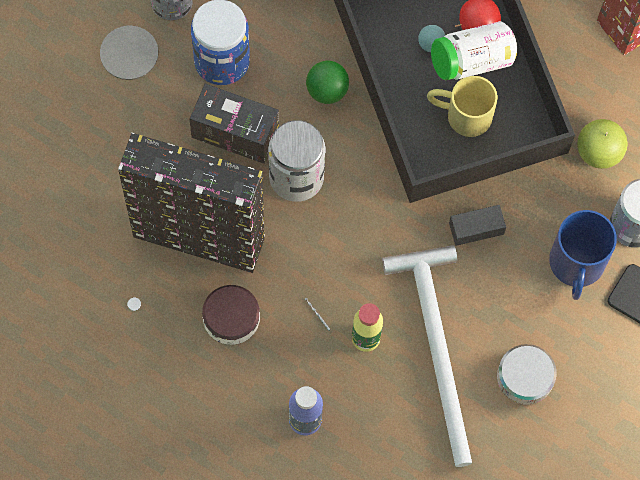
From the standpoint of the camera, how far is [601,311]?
299.7 centimetres

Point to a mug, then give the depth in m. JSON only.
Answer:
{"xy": [582, 249], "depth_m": 3.024}

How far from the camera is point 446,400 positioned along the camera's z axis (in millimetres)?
2924

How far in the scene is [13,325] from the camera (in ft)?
9.760

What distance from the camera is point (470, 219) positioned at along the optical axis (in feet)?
9.855

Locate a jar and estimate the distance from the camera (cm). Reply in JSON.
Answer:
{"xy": [220, 42], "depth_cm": 297.7}

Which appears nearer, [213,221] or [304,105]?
[213,221]

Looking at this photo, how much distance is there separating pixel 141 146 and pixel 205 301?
30.8cm

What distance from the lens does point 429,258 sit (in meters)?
2.992

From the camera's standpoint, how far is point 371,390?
2.952 m

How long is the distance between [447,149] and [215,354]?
481 mm

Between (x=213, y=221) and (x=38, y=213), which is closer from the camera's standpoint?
(x=213, y=221)

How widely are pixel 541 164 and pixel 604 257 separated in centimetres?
17.7

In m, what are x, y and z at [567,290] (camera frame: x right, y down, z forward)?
(0.373, 0.076, 3.007)

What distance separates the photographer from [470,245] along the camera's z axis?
3027mm

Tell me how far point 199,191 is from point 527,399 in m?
0.585

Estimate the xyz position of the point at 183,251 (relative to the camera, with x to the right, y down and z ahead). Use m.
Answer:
(-0.206, 0.017, 3.011)

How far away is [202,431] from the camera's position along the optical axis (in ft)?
9.605
